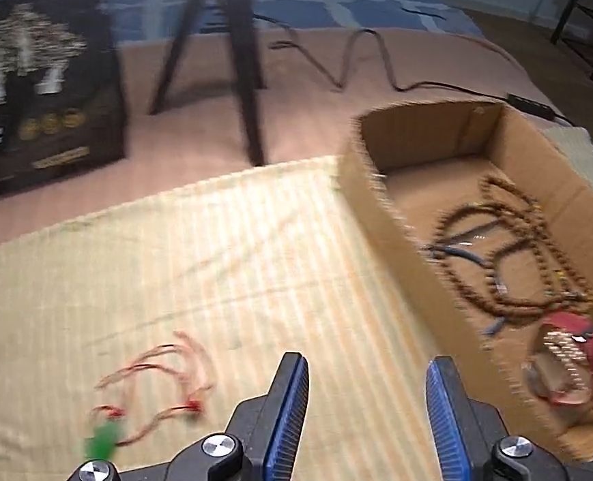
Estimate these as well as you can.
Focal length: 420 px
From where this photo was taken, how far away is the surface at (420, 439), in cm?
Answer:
21.2 centimeters.
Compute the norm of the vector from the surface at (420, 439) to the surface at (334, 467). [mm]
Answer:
52 millimeters.
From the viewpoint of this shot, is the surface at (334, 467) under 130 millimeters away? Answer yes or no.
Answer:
No.
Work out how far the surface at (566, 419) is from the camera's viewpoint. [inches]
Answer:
8.4 inches.
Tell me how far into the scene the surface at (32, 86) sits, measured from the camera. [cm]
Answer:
26.3 centimeters.
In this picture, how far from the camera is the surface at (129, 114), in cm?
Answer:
37.5 centimeters.
